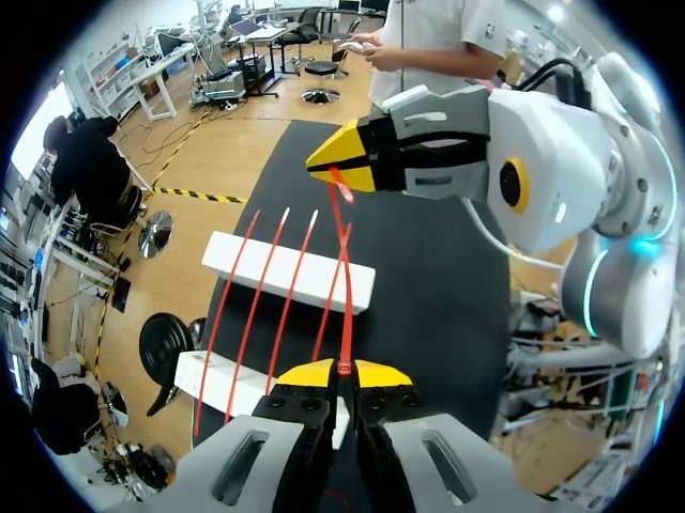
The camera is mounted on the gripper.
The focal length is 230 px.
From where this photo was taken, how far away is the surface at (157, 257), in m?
1.156
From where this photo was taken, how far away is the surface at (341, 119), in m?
1.739
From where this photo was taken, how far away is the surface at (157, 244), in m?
1.172
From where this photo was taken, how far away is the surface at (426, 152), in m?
0.127
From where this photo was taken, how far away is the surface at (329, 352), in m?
0.403
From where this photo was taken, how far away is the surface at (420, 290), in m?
0.458
